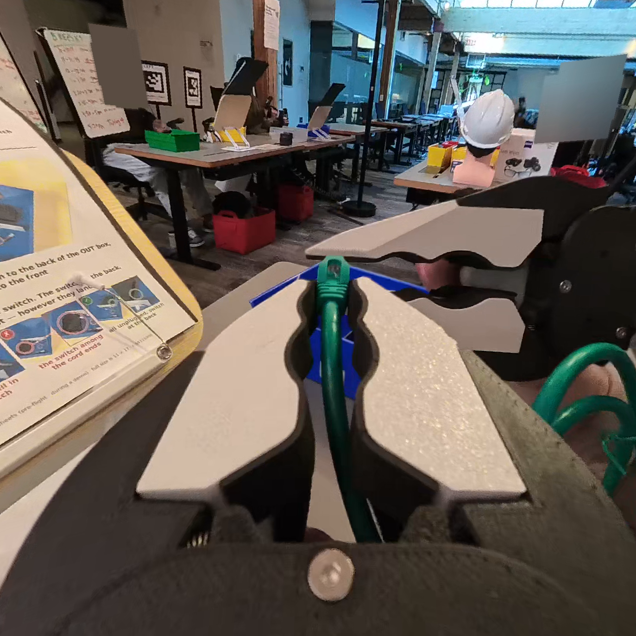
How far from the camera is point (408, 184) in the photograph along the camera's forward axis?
1.753 metres

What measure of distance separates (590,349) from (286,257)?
279.1 centimetres

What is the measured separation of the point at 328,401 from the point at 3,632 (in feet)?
0.243

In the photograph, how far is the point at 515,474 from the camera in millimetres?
64

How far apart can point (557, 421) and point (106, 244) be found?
1.184ft

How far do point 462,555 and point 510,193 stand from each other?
14.4 centimetres

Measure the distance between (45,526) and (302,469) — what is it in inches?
1.67

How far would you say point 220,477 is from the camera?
0.066m

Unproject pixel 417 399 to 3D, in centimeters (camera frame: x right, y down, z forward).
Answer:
(2.1, 1.7, 7.9)

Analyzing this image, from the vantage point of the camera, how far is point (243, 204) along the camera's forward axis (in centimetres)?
291.0

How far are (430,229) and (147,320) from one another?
0.270 meters

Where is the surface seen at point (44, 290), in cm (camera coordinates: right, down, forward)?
(-20.6, -2.2, 29.2)

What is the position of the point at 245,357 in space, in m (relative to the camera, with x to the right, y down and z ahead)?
(-0.018, 0.009, 0.092)

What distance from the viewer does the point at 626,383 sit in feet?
0.479

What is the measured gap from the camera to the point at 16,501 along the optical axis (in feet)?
1.255

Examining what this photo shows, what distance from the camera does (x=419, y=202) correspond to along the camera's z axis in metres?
1.894

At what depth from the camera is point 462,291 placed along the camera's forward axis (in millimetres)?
177

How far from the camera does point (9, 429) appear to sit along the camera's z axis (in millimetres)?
239
